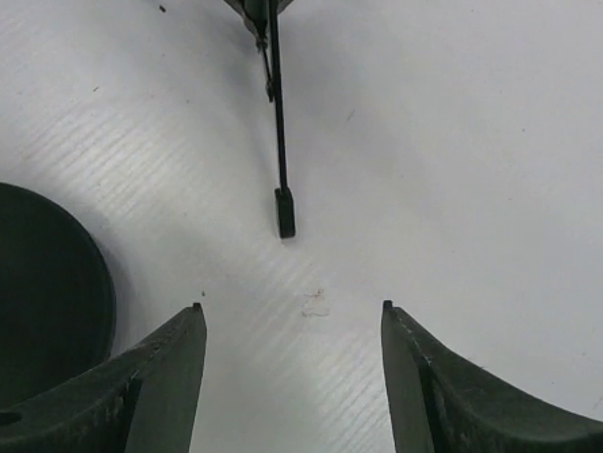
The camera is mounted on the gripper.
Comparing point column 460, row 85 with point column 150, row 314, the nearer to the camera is point column 150, row 314.
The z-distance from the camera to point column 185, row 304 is 0.24 m.
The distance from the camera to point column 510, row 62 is 0.28 m.
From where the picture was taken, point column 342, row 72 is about 0.27 m away.
